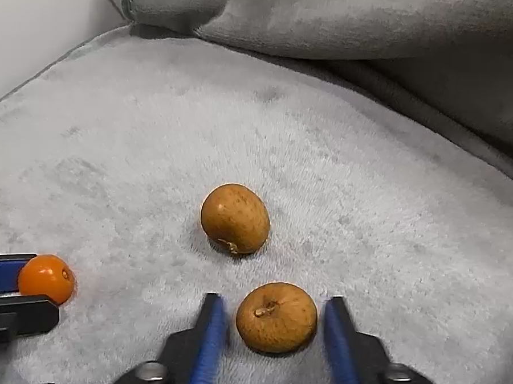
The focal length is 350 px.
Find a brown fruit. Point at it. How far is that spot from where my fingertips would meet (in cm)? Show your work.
Where the fingertips would meet: at (272, 313), depth ≈ 12.9 cm
Brown fruit: at (277, 318), depth ≈ 11.1 cm
Forward = object depth - fingertip depth = 11.1 - 12.9 = -1.8 cm
Right of the fingertips ≈ 0.1 cm
Down from the fingertips ≈ -0.3 cm
Distance = sqrt(forward^2 + right^2 + down^2) = sqrt((-1.8)^2 + 0.1^2 + (-0.3)^2) = 1.8 cm
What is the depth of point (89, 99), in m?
0.233
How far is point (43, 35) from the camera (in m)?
0.267
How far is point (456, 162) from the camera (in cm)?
17.6
